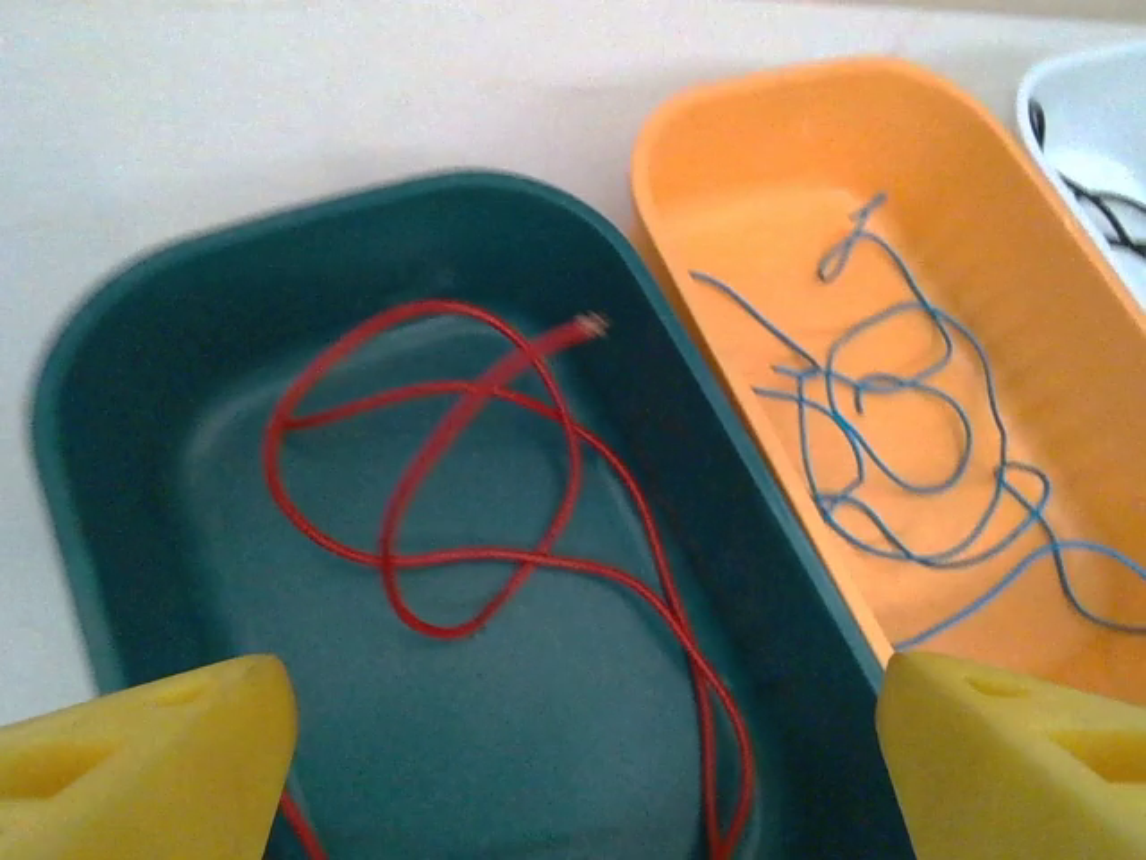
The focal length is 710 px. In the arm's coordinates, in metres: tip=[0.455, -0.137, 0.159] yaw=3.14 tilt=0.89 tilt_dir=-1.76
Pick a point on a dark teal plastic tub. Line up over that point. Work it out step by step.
Dark teal plastic tub: at (539, 735)
Going straight down, the gripper lands at: (487, 722)
Gap right in the picture ≈ 0.016 m
Gap up in the picture ≈ -0.003 m
Picture right, in the arm's axes = (cos(yaw), sin(yaw)) = (cos(3.14), sin(3.14)) = (-1.000, 0.002)
Picture up, in the arm's axes = (-sin(yaw), cos(yaw)) = (-0.002, -1.000)
Move = gap right · picture right + gap up · picture up = 0.016 · (-1.000, 0.002) + (-0.003) · (-0.002, -1.000) = (-0.016, 0.003) m
New position = tip + move = (0.455, -0.137) + (-0.016, 0.003) = (0.439, -0.134) m
Length of the move = √((-0.016)² + 0.003²) = 0.016 m
Lined up before moving (within 0.02 m)? 0.016 < 0.02, so yes
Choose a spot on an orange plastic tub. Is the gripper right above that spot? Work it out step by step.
Orange plastic tub: at (754, 169)
Going straight down, the gripper lands at: (487, 722)
Gap right in the picture ≈ 0.099 m
Gap up in the picture ≈ 0.212 m
Picture right, in the arm's axes = (cos(yaw), sin(yaw)) = (cos(3.14), sin(3.14)) = (-1.000, 0.002)
Picture up, in the arm's axes = (-sin(yaw), cos(yaw)) = (-0.002, -1.000)
Move = gap right · picture right + gap up · picture up = 0.099 · (-1.000, 0.002) + 0.212 · (-0.002, -1.000) = (-0.099, -0.212) m
New position = tip + move = (0.455, -0.137) + (-0.099, -0.212) = (0.356, -0.349) m
Length of the move = √((-0.099)² + (-0.212)²) = 0.234 m
Lined up (within 0.02 m)? 0.234 ≥ 0.02, so no
